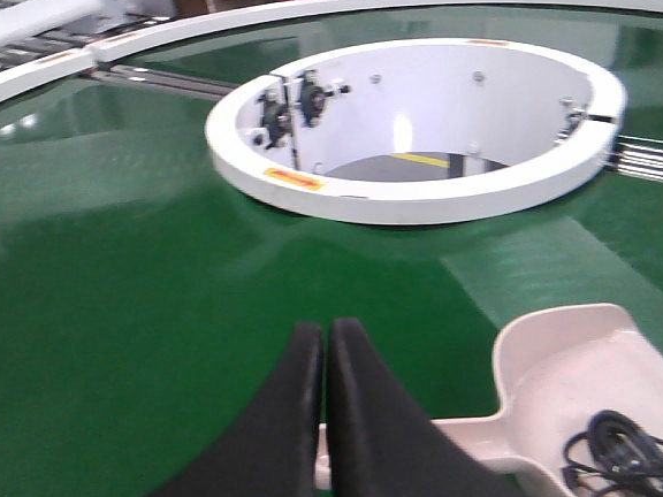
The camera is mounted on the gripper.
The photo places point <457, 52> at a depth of 107 cm.
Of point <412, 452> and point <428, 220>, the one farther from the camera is point <428, 220>.
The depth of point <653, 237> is 57 cm.
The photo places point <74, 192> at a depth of 74 cm.
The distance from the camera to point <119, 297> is 55 cm.
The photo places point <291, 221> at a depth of 64 cm.
